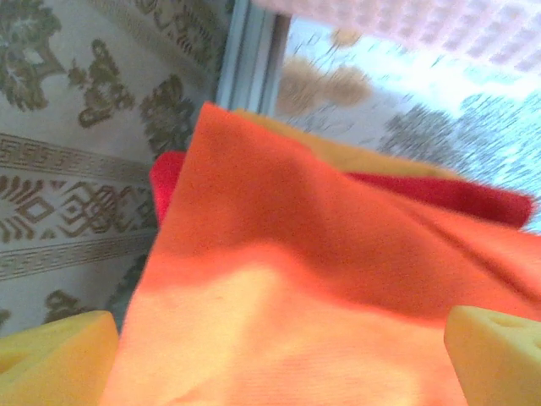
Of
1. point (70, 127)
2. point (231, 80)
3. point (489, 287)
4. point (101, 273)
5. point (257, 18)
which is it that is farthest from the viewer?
point (231, 80)

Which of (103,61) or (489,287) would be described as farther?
(103,61)

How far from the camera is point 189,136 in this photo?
289 mm

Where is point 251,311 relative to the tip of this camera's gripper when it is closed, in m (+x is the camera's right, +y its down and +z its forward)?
(-0.011, 0.010, 0.042)

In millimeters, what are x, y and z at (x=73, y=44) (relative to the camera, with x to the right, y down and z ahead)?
(-100, -79, 163)

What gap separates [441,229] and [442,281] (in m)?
0.020

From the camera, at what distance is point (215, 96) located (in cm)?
31.8

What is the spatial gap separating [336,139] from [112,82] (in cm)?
15.3

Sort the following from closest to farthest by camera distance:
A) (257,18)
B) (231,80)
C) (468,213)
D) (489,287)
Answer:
(489,287) → (468,213) → (257,18) → (231,80)

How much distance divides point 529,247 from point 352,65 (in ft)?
0.570

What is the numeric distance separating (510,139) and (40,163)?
0.919 feet

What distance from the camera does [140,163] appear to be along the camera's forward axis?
0.231 m

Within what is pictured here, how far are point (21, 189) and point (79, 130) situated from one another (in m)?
0.043

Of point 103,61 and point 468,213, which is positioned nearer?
point 468,213

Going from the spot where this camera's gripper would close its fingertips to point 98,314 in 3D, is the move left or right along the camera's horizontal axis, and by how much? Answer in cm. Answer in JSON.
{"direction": "left", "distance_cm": 4.9}

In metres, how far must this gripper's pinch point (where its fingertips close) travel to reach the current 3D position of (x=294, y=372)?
0.063

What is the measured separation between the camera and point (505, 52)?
192 millimetres

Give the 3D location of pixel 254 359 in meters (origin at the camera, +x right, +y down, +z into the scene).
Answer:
(-0.008, 0.068, 0.142)

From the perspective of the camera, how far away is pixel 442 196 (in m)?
0.147

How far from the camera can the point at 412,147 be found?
23.3cm

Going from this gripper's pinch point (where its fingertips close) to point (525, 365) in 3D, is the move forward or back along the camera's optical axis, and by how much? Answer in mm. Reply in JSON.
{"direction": "back", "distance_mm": 28}

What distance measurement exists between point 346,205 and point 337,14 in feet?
0.532

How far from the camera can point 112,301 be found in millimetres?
231

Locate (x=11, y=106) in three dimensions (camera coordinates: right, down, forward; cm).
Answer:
(-11.3, -4.1, 14.0)

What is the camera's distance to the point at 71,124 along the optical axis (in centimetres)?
17.1

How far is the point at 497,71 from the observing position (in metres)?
0.218
